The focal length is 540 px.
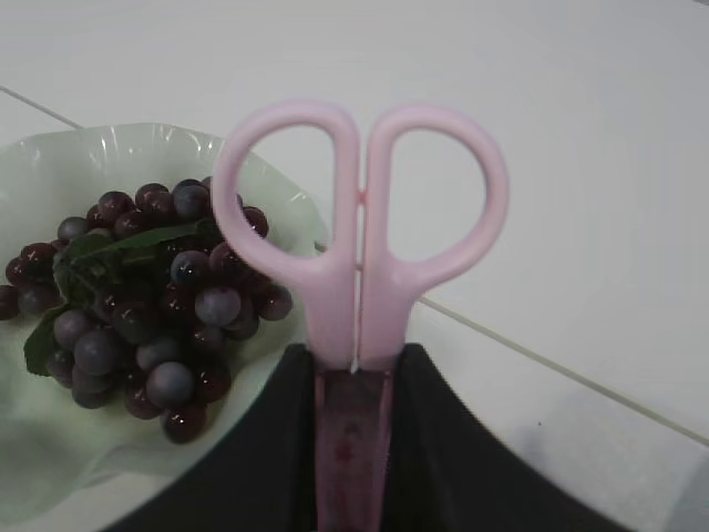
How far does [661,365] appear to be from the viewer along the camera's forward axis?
0.31m

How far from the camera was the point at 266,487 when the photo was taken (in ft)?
0.23

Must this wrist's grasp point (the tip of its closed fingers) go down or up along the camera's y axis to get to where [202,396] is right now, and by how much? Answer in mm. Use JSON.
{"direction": "down", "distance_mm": 40}

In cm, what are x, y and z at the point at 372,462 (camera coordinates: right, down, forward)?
(0.3, 4.8, 12.1)

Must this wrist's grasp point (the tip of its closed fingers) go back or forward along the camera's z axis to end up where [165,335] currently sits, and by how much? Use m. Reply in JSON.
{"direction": "forward", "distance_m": 0.121}

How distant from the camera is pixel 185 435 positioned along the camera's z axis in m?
0.23

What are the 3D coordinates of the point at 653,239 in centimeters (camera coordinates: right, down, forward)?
(20.0, -0.3, 37.0)

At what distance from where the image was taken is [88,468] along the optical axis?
229 mm

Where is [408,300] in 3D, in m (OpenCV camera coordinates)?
(0.010, 0.011, 0.106)

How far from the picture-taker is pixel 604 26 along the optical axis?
1.846 ft

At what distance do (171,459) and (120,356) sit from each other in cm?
4.9

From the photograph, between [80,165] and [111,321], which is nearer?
[111,321]

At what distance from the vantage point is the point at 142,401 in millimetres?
237

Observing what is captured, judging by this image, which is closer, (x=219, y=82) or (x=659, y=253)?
(x=659, y=253)

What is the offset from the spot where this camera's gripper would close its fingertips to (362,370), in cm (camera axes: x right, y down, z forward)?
(0.2, 0.0, -0.9)

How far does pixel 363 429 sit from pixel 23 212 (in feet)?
0.94

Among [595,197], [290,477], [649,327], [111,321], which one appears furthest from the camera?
[595,197]

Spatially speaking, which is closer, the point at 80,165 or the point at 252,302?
the point at 252,302

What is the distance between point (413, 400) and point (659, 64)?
54.6 centimetres

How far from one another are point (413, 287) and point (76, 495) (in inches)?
8.51

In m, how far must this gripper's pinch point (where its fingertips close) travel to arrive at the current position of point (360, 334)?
0.01

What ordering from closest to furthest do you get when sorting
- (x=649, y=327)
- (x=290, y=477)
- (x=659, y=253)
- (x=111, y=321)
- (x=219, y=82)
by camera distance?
1. (x=290, y=477)
2. (x=111, y=321)
3. (x=649, y=327)
4. (x=659, y=253)
5. (x=219, y=82)

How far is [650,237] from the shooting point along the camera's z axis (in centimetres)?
37.0

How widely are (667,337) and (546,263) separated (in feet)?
0.26

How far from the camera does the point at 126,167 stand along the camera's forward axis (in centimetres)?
34.3

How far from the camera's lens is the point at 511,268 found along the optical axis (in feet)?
1.14

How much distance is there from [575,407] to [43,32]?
523mm
